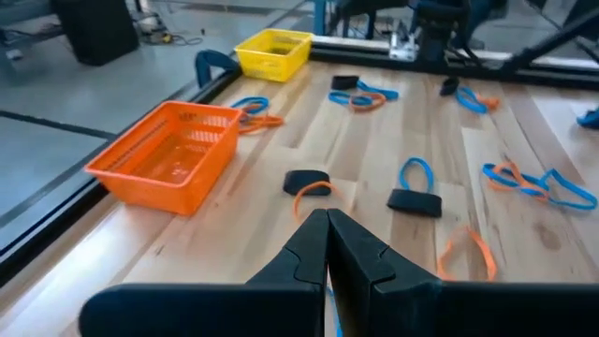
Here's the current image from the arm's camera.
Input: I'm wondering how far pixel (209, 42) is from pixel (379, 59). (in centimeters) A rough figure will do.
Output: ~337 cm
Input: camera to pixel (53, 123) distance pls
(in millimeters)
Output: I'd say 2133 mm.
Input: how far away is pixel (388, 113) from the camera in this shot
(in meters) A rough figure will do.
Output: Estimated at 0.49 m.
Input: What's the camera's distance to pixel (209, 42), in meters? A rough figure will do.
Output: It's roughly 3.51 m from the lens.
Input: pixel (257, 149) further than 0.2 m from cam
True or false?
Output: true
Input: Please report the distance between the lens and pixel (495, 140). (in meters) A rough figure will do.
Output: 0.43 m from the camera.
